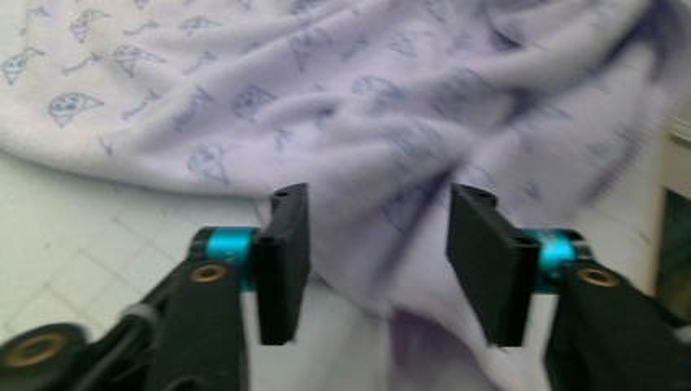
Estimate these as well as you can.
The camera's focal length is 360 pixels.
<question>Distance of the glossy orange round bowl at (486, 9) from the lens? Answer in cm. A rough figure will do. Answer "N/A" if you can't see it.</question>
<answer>N/A</answer>
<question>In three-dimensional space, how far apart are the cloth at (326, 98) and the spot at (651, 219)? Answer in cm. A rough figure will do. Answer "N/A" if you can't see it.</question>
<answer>19 cm.</answer>
